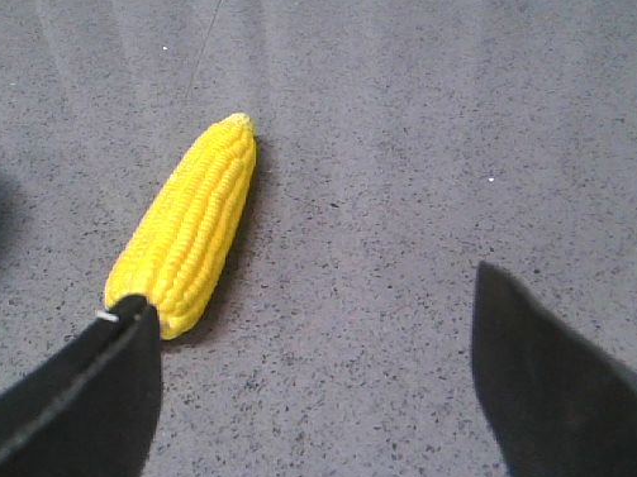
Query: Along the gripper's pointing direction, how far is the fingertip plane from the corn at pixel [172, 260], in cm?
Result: approx. 17.1 cm
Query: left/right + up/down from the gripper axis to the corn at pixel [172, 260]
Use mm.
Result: 70 mm to the left and 80 mm down
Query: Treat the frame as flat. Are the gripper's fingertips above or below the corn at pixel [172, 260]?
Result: below
